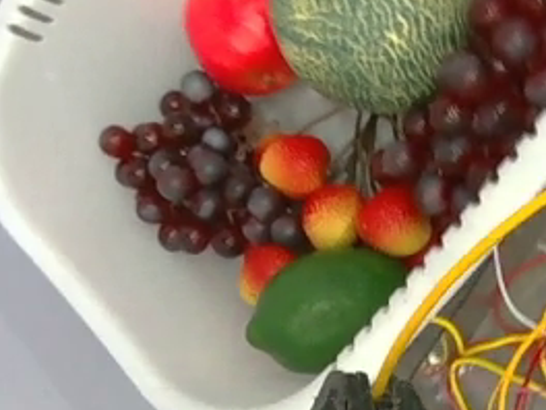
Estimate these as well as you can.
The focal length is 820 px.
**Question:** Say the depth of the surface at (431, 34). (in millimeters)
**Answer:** I'd say 394 mm.

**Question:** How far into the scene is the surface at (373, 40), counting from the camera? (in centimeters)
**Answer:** 39.4 cm.

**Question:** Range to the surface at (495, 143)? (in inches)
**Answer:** I'd say 14.7 in.

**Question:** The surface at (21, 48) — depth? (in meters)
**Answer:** Approximately 0.474 m.

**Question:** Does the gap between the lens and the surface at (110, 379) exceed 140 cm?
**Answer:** no

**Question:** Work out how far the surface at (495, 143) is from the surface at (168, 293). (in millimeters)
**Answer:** Around 204 mm, point to point.

